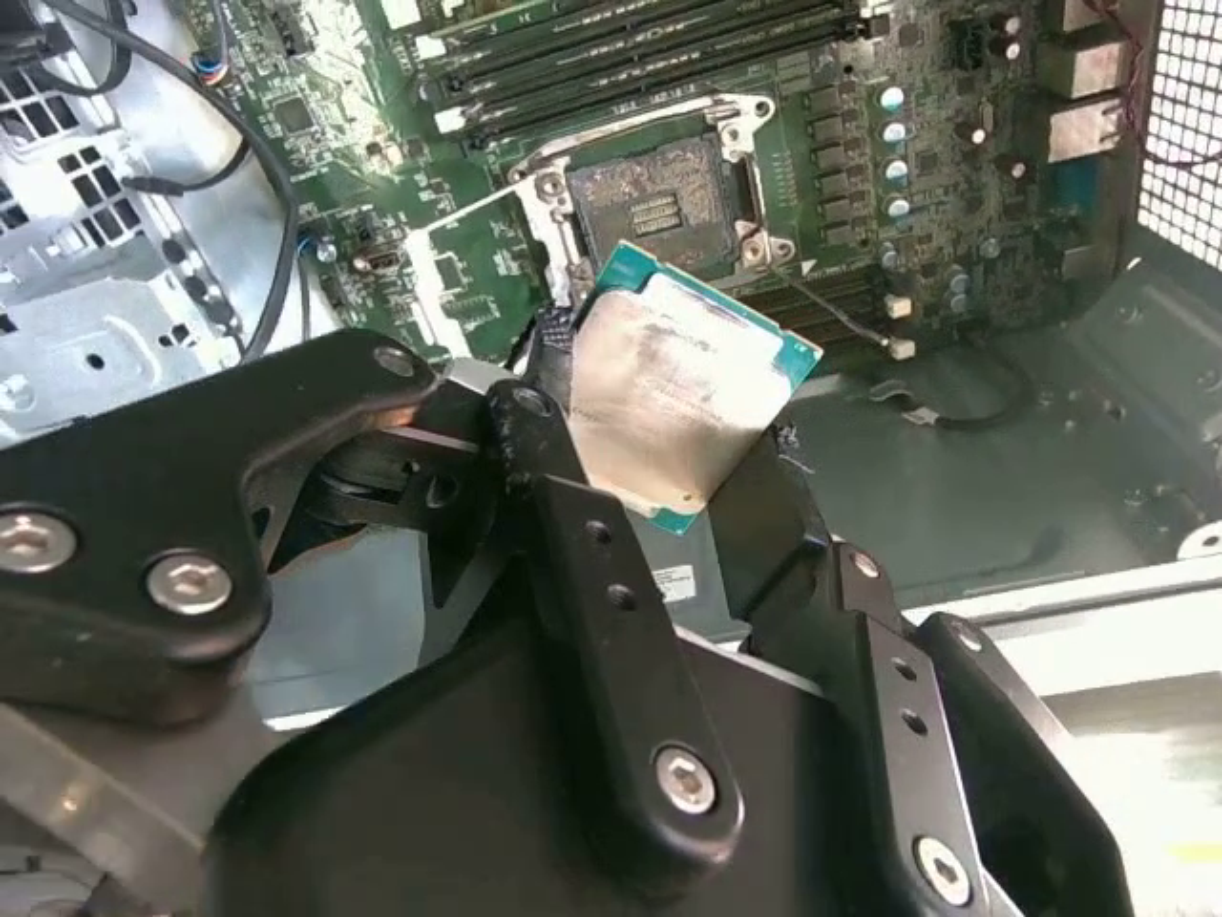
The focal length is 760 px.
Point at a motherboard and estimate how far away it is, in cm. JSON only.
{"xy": [871, 157], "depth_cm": 28.6}
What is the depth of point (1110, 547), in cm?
21.8
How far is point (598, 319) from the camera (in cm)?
13.6
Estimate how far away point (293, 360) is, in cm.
9.2
